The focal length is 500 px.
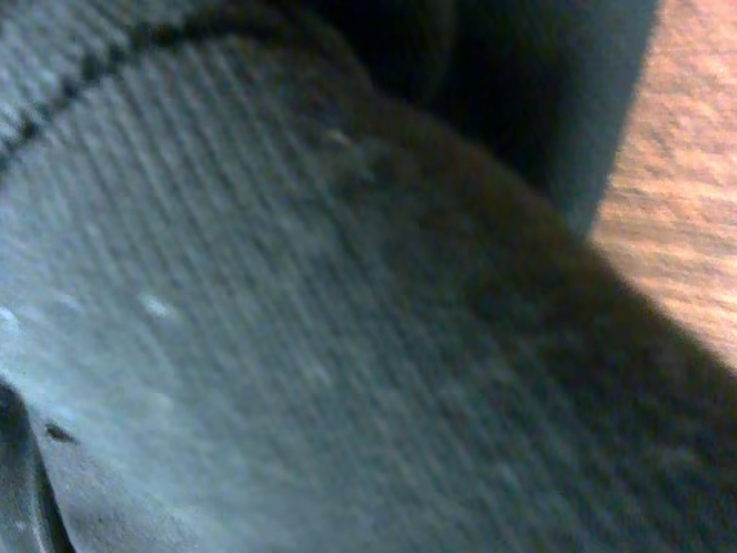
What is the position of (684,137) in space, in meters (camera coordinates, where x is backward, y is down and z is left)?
(-0.061, -0.017, -0.039)

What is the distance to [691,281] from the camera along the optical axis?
66 millimetres

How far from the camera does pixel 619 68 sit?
0.203 ft

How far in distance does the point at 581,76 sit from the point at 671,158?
0.016 metres

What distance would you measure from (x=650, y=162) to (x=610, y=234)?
0.035ft

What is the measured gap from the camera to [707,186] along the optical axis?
0.202ft

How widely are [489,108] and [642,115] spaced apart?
0.019m

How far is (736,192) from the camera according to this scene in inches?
2.37

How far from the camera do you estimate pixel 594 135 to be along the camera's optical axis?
6.5 cm

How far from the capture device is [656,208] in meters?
0.066

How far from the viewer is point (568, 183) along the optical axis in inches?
2.67

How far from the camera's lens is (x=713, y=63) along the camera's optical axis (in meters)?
0.058

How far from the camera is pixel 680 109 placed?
0.199 feet

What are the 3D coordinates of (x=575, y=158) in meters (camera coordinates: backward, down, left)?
(-0.066, -0.016, -0.028)

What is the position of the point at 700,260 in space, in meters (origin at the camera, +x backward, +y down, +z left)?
(-0.065, -0.002, -0.043)
